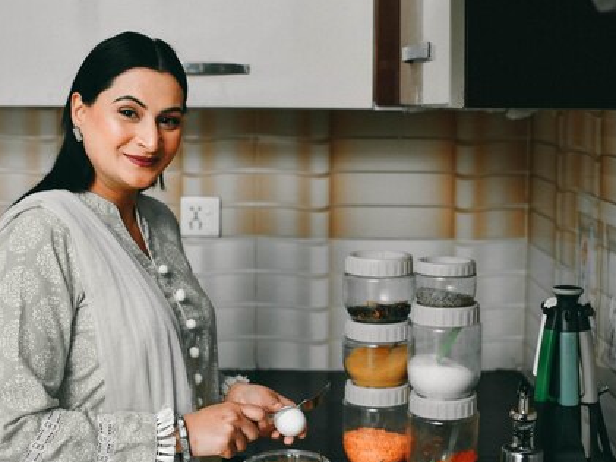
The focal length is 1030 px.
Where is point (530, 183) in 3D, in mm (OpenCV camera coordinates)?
(540, -116, 2492)

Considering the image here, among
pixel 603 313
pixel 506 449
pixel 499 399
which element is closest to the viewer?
pixel 506 449

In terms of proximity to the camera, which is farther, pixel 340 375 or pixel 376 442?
pixel 340 375

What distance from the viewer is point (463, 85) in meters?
1.26

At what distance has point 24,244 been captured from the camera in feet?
5.06

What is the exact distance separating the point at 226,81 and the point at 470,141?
0.73m

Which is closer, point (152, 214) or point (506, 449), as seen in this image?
point (506, 449)

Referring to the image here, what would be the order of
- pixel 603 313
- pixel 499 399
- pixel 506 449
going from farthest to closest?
pixel 499 399
pixel 603 313
pixel 506 449

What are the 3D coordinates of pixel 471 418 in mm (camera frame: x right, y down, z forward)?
(281, 322, 1757)

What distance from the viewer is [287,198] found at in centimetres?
249

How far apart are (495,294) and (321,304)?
1.40 ft

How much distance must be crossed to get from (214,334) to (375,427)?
34 cm

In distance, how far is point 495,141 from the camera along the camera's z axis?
2.48 metres

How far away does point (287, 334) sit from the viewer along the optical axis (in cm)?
253

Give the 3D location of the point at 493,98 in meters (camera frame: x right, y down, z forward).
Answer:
(0.23, -0.16, 1.27)

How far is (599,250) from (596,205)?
89mm

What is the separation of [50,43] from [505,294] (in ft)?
4.00

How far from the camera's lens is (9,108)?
2.48 m

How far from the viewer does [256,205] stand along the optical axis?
250 cm

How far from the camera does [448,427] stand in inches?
69.1

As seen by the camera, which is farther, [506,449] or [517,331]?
[517,331]

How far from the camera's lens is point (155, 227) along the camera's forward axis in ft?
6.05

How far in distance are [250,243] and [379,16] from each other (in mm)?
747
